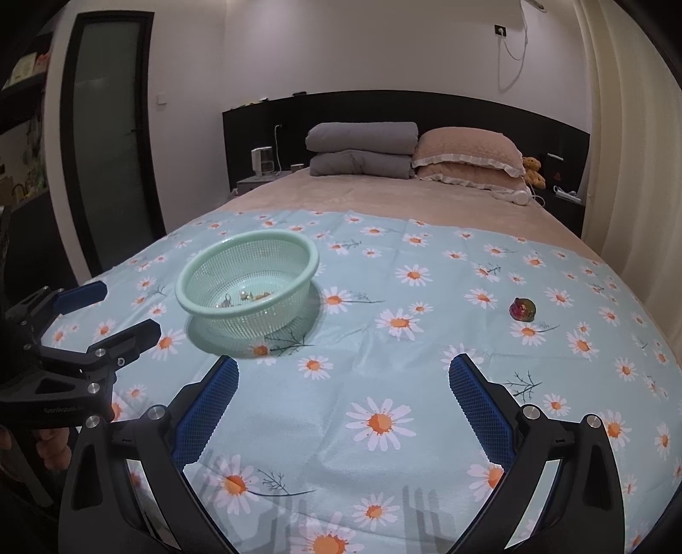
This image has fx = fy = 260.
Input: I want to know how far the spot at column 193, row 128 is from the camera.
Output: 159 centimeters.
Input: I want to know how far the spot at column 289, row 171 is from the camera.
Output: 182 centimeters.
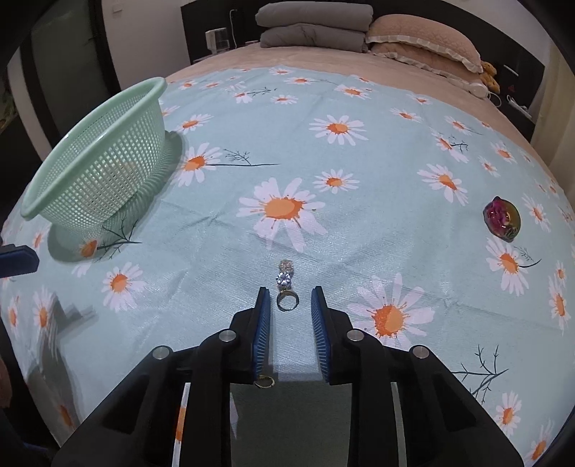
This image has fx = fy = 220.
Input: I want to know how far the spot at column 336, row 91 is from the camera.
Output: 29 centimeters.
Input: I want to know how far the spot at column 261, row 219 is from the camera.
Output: 15 centimeters.
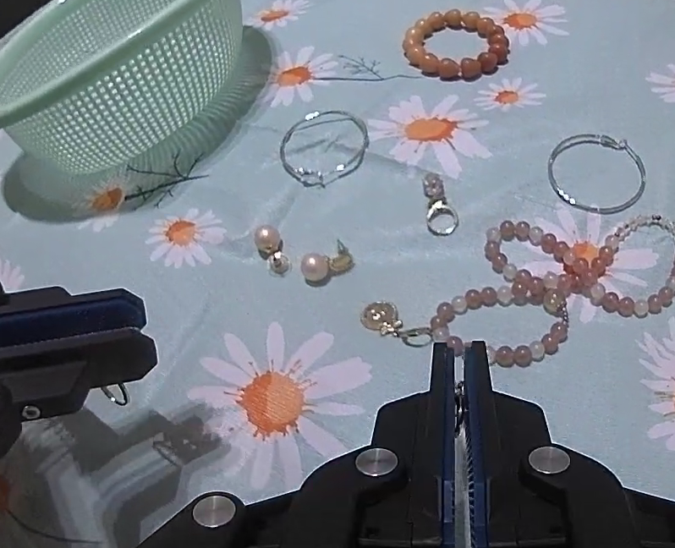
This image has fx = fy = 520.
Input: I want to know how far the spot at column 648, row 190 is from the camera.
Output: 19 centimeters.
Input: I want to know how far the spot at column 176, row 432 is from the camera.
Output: 18 centimeters.
